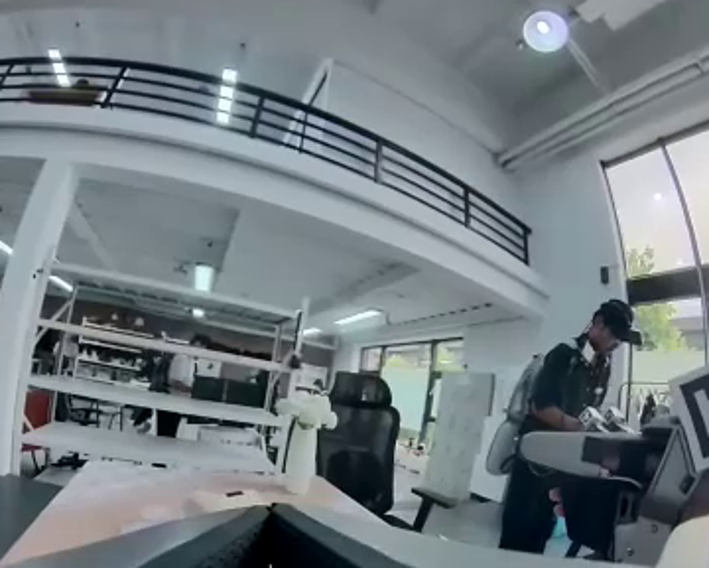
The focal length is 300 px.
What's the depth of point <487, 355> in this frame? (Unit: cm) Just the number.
422.0
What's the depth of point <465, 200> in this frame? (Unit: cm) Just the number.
377.7
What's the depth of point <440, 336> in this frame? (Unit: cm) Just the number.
506.1
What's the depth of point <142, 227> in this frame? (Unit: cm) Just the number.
300.9
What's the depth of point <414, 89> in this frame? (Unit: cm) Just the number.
397.5
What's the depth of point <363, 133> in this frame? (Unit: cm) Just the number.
318.3
